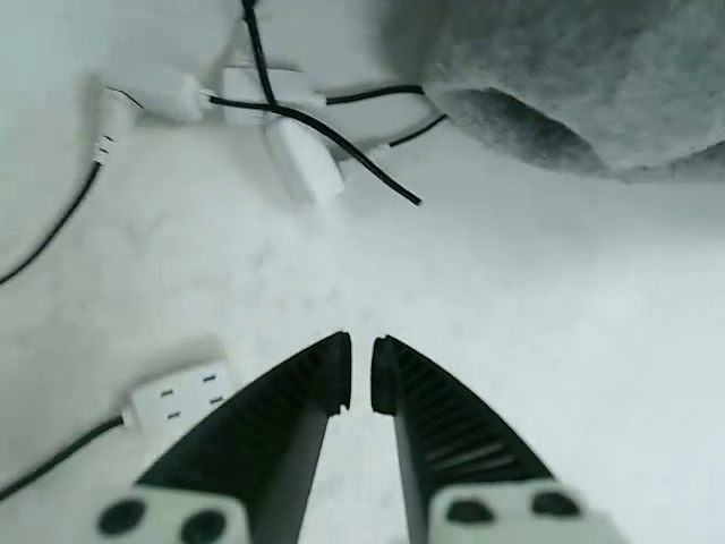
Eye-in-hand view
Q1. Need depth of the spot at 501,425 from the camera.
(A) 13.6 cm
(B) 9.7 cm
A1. B

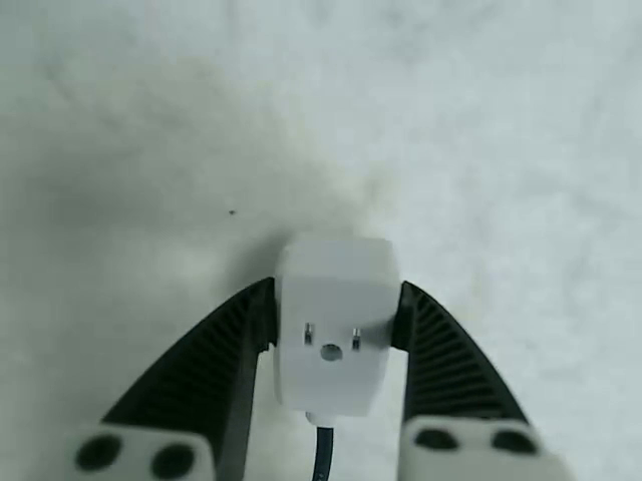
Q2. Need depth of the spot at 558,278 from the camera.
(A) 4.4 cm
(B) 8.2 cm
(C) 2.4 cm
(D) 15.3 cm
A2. D

